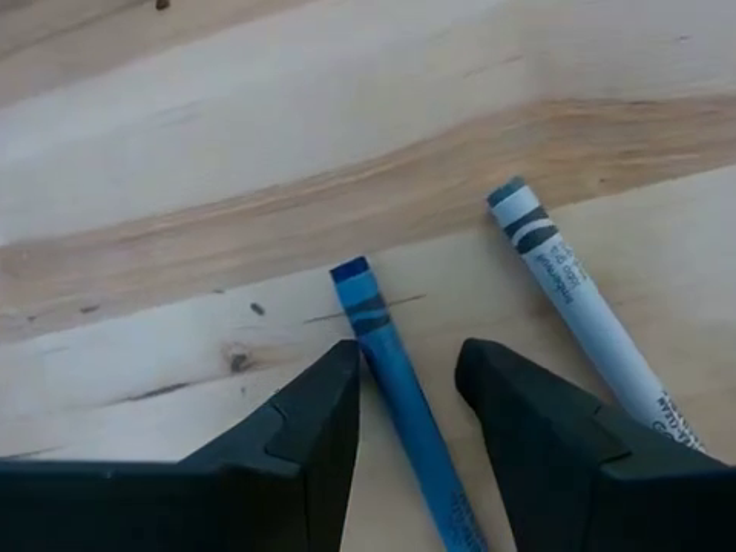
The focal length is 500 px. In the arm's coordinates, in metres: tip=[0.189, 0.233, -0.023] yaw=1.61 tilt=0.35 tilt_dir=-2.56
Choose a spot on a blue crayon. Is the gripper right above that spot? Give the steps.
Blue crayon: pixel (400, 390)
Going straight down, the gripper lands at: (426, 366)
Error right in the picture ~ -0.003 m
Error up in the picture ~ -0.001 m
Picture right, in the arm's axes = (cos(yaw), sin(yaw)) = (cos(1.61), sin(1.61)) = (-0.039, 0.999)
Picture up, in the arm's axes = (-sin(yaw), cos(yaw)) = (-0.999, -0.039)
Move = error right * picture right + error up * picture up = -0.003 * (-0.039, 0.999) + (-0.001) * (-0.999, -0.039) = (0.001, -0.003) m
Goal = tip + move = (0.189, 0.233) + (0.001, -0.003) = (0.190, 0.230) m
Distance to move = sqrt(0.001**2 + (-0.003)**2) = 0.003 m
Lined up (within 0.02 m)? 0.003 < 0.02, so yes
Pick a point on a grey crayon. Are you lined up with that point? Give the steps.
Grey crayon: pixel (584, 313)
Going straight down, the gripper lands at: (426, 366)
Error right in the picture ~ 0.030 m
Error up in the picture ~ 0.014 m
Picture right, in the arm's axes = (cos(yaw), sin(yaw)) = (cos(1.61), sin(1.61)) = (-0.039, 0.999)
Picture up, in the arm's axes = (-sin(yaw), cos(yaw)) = (-0.999, -0.039)
Move = error right * picture right + error up * picture up = 0.030 * (-0.039, 0.999) + 0.014 * (-0.999, -0.039) = (-0.015, 0.029) m
Goal = tip + move = (0.189, 0.233) + (-0.015, 0.029) = (0.174, 0.262) m
Distance to move = sqrt((-0.015)**2 + 0.029**2) = 0.033 m
Lined up (within 0.02 m)? 0.033 >= 0.02, so no
